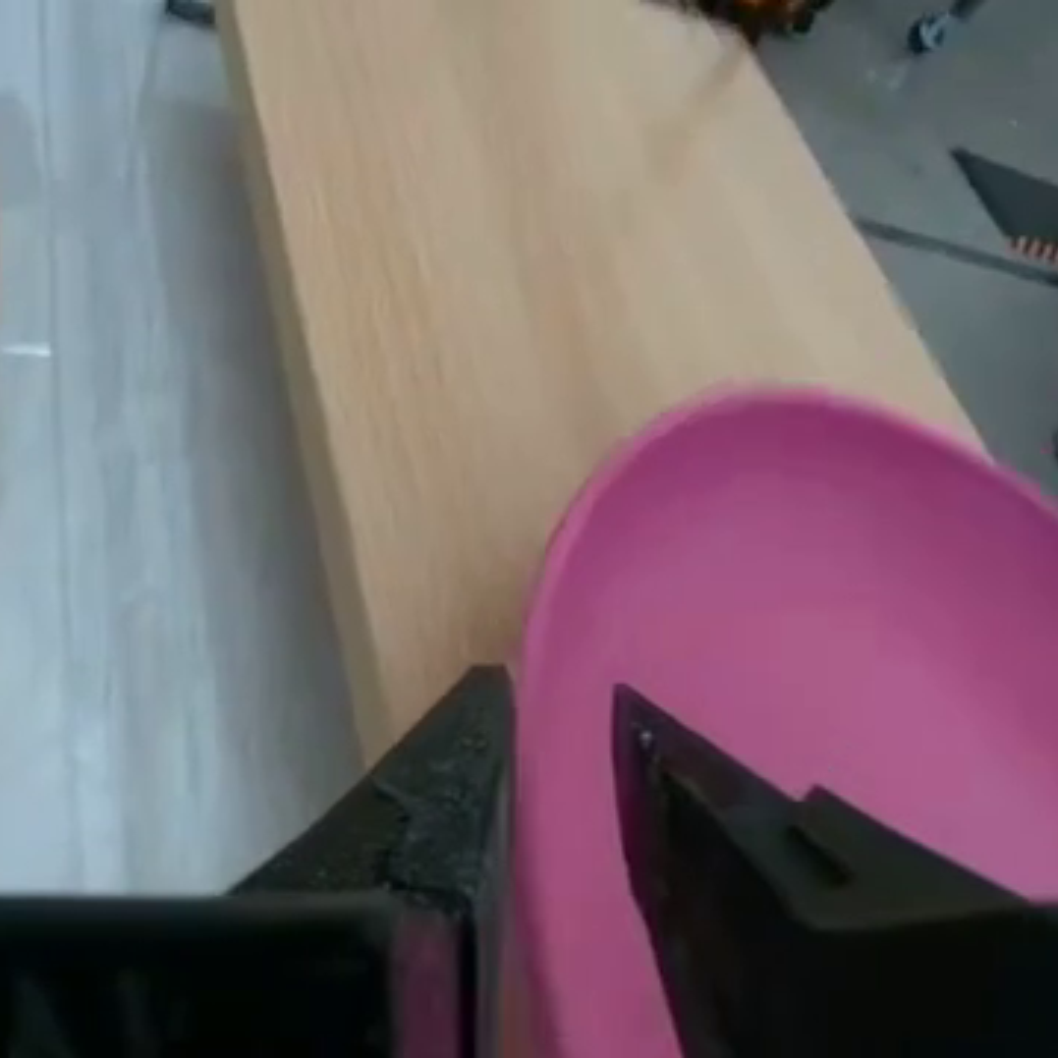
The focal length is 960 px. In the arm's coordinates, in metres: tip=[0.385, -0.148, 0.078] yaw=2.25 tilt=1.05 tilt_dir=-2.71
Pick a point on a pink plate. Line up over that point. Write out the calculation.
Pink plate: at (814, 576)
Spot straight below the gripper: (325, 893)
Gap right in the picture ≈ 0.081 m
Gap up in the picture ≈ 0.058 m
Picture right, in the arm's axes = (cos(yaw), sin(yaw)) = (cos(2.25), sin(2.25)) = (-0.628, 0.778)
Picture up, in the arm's axes = (-sin(yaw), cos(yaw)) = (-0.778, -0.628)
Move = gap right × picture right + gap up × picture up = 0.081 × (-0.628, 0.778) + 0.058 × (-0.778, -0.628) = (-0.096, 0.027) m
New position = tip + move = (0.385, -0.148) + (-0.096, 0.027) = (0.289, -0.121) m
Distance to move = √((-0.096)² + 0.027²) = 0.100 m
Lined up before the move (within 0.02 m)? 0.100 ≥ 0.02, so no
